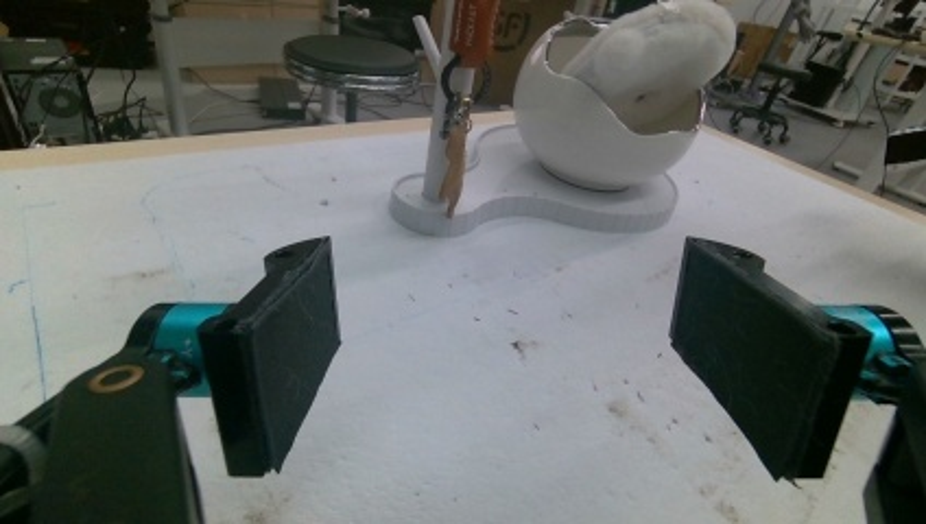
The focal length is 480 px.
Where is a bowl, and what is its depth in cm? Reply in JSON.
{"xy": [595, 123], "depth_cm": 30.3}
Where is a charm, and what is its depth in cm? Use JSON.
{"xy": [453, 164], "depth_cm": 28.5}
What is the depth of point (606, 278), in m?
0.286
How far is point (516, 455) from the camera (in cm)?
17.6
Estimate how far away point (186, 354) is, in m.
0.075
